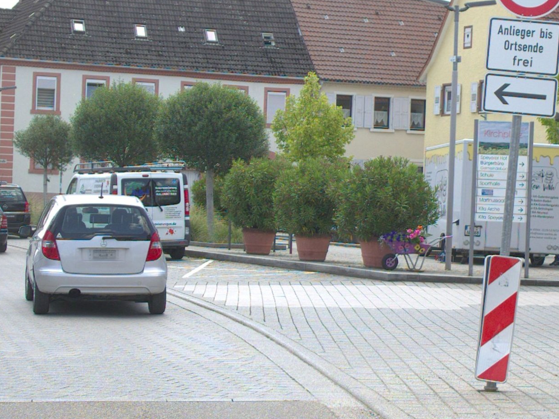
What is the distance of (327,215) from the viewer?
3178cm

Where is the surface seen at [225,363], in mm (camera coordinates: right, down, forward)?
(-518, 1466, 14820)

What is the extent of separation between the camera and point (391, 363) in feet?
48.4

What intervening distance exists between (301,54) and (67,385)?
61.7m

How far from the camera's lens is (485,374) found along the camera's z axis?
14083mm

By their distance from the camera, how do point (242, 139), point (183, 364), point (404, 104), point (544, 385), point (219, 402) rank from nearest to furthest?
1. point (219, 402)
2. point (544, 385)
3. point (183, 364)
4. point (242, 139)
5. point (404, 104)

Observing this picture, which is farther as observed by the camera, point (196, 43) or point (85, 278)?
point (196, 43)

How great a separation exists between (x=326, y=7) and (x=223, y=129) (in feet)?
122

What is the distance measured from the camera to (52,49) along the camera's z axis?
69945 mm

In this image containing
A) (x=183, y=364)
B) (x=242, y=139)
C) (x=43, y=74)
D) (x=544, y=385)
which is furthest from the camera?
(x=43, y=74)

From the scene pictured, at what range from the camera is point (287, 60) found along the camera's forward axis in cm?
7346

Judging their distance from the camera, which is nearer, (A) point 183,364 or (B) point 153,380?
(B) point 153,380

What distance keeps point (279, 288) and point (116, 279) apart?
630cm

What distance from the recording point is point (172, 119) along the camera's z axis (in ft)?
137

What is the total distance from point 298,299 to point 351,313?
236cm

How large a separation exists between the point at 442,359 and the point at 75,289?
20.3 ft

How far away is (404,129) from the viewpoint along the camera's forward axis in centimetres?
7480

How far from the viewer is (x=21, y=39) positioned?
238ft

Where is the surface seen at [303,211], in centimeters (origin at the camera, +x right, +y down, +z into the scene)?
(50, 5, 3220)

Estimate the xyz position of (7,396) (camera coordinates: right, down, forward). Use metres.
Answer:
(-2.13, 1.46, 12.19)

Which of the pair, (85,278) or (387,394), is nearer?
(387,394)

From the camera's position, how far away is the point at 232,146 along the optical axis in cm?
4055

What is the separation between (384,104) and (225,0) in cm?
920
